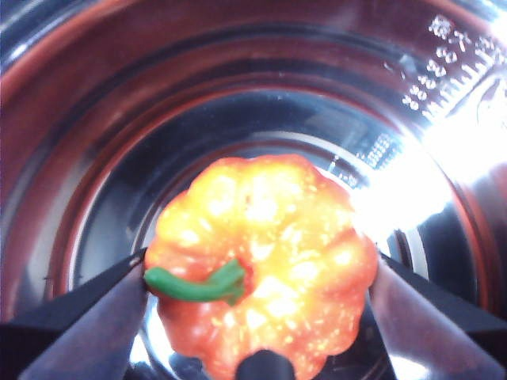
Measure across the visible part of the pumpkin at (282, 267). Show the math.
True span ≈ 7.2 cm
Edge pixels: (146, 267), (375, 267)
Apparent span = 375 - 146 = 229 px
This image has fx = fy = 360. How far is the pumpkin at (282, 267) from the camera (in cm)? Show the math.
Depth = focal length * true span / apparent span = 360 * 7.2 / 229 = 11.3 cm
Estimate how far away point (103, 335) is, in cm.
9.6
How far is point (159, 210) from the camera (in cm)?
18.9
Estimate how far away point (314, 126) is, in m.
0.183
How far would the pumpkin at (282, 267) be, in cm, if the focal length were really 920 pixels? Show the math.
Depth = focal length * true span / apparent span = 920 * 7.2 / 229 = 28.9 cm
